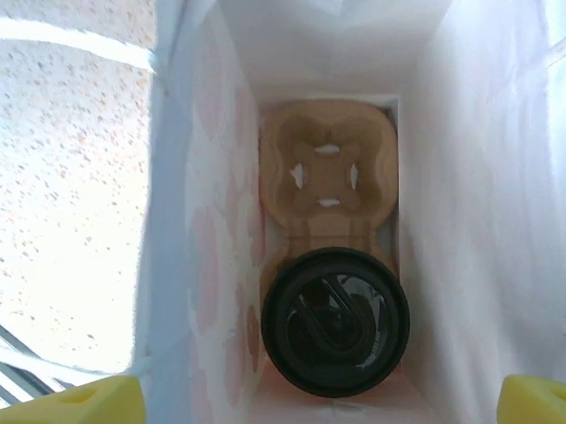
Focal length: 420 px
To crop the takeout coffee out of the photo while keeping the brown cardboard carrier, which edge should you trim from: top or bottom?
bottom
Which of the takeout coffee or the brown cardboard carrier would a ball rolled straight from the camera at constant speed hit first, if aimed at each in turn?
the takeout coffee
